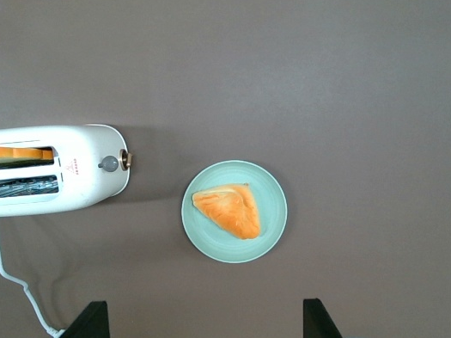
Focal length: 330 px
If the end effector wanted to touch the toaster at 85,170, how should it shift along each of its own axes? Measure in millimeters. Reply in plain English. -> 200 millimeters left, 31 millimeters up and 327 millimeters forward.
